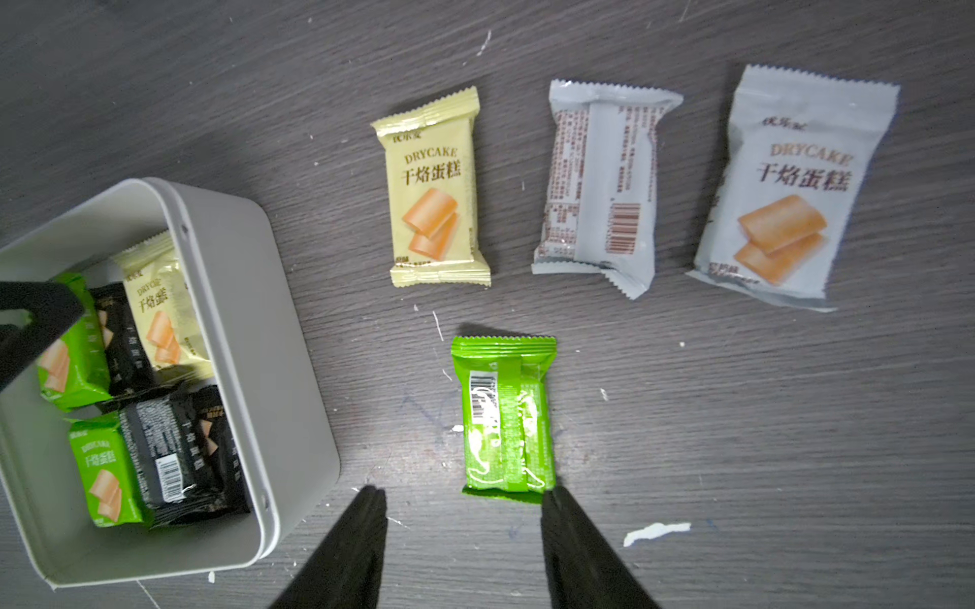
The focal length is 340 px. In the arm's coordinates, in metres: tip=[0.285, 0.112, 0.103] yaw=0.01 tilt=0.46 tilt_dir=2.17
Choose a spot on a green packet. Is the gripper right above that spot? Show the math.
Green packet: pixel (502, 366)
Where the gripper would land: (518, 400)
Gap right in the picture ≈ -0.009 m
Gap up in the picture ≈ 0.014 m
Picture right, in the arm's axes = (cos(yaw), sin(yaw)) = (cos(0.01), sin(0.01)) = (1.000, 0.010)
Picture up, in the arm's axes = (-sin(yaw), cos(yaw)) = (-0.010, 1.000)
Move = gap right × picture right + gap up × picture up = -0.009 × (1.000, 0.010) + 0.014 × (-0.010, 1.000) = (-0.009, 0.014) m
Target = tip + move = (0.285, 0.112) + (-0.009, 0.014) = (0.276, 0.126) m
Length of the move = √((-0.009)² + 0.014²) = 0.017 m
Lined up (within 0.02 m)? 0.017 < 0.02, so yes
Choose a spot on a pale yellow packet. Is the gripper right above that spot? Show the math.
Pale yellow packet: pixel (424, 136)
Where the gripper would land: (518, 400)
Gap right in the picture ≈ -0.048 m
Gap up in the picture ≈ 0.122 m
Picture right, in the arm's axes = (cos(yaw), sin(yaw)) = (cos(0.01), sin(0.01)) = (1.000, 0.010)
Picture up, in the arm's axes = (-sin(yaw), cos(yaw)) = (-0.010, 1.000)
Move = gap right × picture right + gap up × picture up = -0.048 × (1.000, 0.010) + 0.122 × (-0.010, 1.000) = (-0.049, 0.122) m
Target = tip + move = (0.285, 0.112) + (-0.049, 0.122) = (0.236, 0.234) m
Length of the move = √((-0.049)² + 0.122²) = 0.131 m
Lined up (within 0.02 m)? 0.131 ≥ 0.02, so no
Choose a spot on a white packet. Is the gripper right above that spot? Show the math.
White packet: pixel (807, 123)
Where the gripper would land: (518, 400)
Gap right in the picture ≈ 0.113 m
Gap up in the picture ≈ 0.115 m
Picture right, in the arm's axes = (cos(yaw), sin(yaw)) = (cos(0.01), sin(0.01)) = (1.000, 0.010)
Picture up, in the arm's axes = (-sin(yaw), cos(yaw)) = (-0.010, 1.000)
Move = gap right × picture right + gap up × picture up = 0.113 × (1.000, 0.010) + 0.115 × (-0.010, 1.000) = (0.112, 0.116) m
Target = tip + move = (0.285, 0.112) + (0.112, 0.116) = (0.397, 0.228) m
Length of the move = √(0.112² + 0.116²) = 0.161 m
Lined up (within 0.02 m)? 0.161 ≥ 0.02, so no
